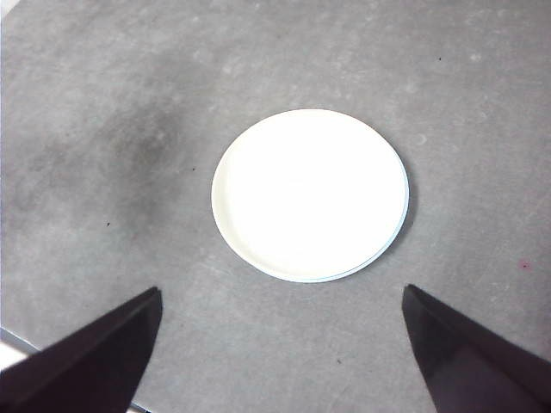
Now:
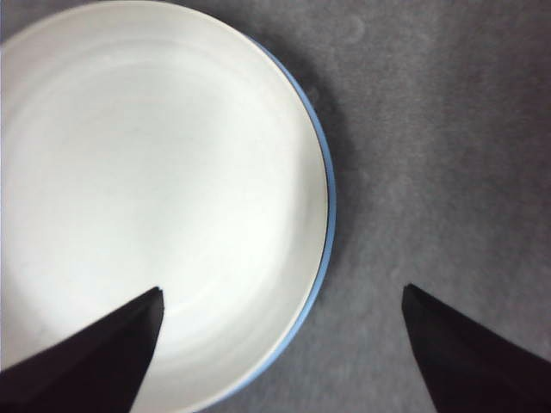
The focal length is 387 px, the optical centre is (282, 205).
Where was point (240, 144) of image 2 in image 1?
[360, 177]
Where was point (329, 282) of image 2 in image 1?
[397, 245]
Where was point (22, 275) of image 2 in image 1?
[237, 219]
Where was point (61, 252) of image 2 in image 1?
[258, 213]
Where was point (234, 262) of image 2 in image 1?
[349, 229]
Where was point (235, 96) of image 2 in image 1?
[361, 157]
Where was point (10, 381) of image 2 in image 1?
on the gripper
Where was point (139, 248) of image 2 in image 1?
[299, 217]
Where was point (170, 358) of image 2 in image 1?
[307, 270]
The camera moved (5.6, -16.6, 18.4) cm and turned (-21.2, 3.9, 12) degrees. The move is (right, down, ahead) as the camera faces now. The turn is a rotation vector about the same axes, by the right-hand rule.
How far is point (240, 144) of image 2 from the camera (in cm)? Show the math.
Same point in image 1: (360, 177)
Lens distortion: small
With the camera's turn undone = (360, 177) rotated by (21.2, -3.9, -12) degrees = (316, 9)
Parallax in y = 9 - 144 = -135 px
Pixels from centre = 9 - 205 = -196 px
Depth = (focal length × move down - pixels from centre × move ahead) / parallax = (387 × (-16.6) - (-196) × 18.4) / (-135) = (-6424.2 - (-3606.4)) / (-135) = -2817.8 / (-135) = 20.9 cm
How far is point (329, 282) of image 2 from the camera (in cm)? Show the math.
Same point in image 1: (397, 245)
Lens distortion: small
With the camera's turn undone = (397, 245) rotated by (21.2, -3.9, -12) degrees = (364, 78)
Parallax in y = 78 - 282 = -204 px
Pixels from centre = 78 - 205 = -127 px
Depth = (focal length × move down - pixels from centre × move ahead) / parallax = (387 × (-16.6) - (-127) × 18.4) / (-204) = (-6424.2 - (-2336.8)) / (-204) = -4087.4 / (-204) = 20.0 cm
